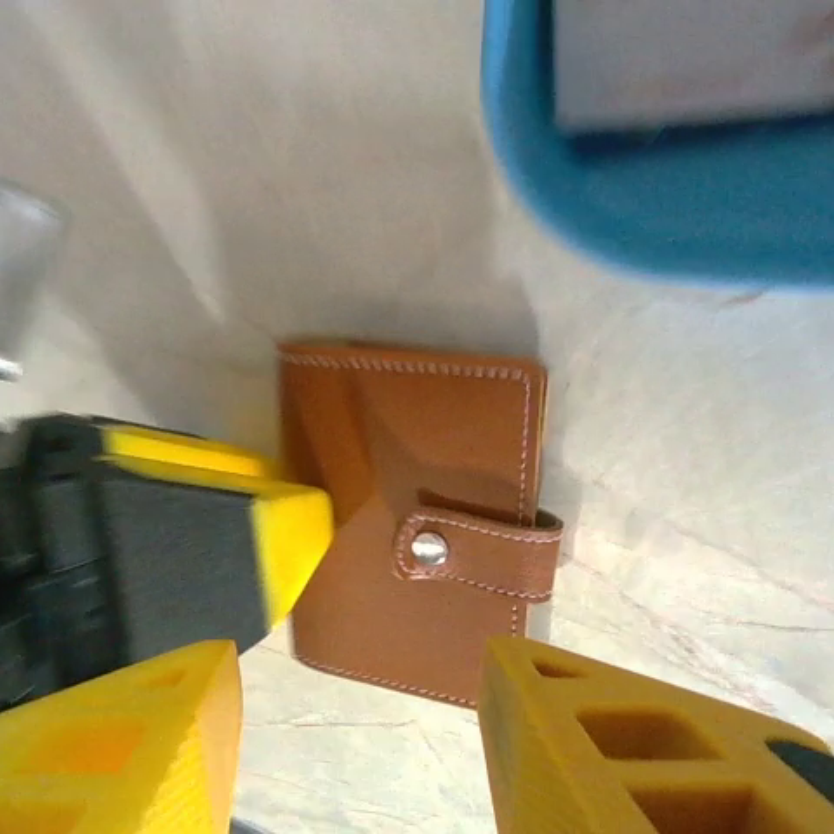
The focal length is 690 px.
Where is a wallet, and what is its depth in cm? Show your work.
Position in the image: (417, 438)
Edges: (335, 526), (554, 516)
Apparent size = √((554 - 335)² + (526 - 516)²) = 219 px
Physical size ≈ 6.3 cm
Distance = focal length · physical size / apparent size = 690 · 6.3 / 219 = 19.8 cm
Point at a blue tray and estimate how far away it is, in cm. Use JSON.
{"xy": [800, 200], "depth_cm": 14.0}
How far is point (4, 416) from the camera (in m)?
0.289
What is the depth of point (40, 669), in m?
0.144
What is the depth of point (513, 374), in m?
0.169
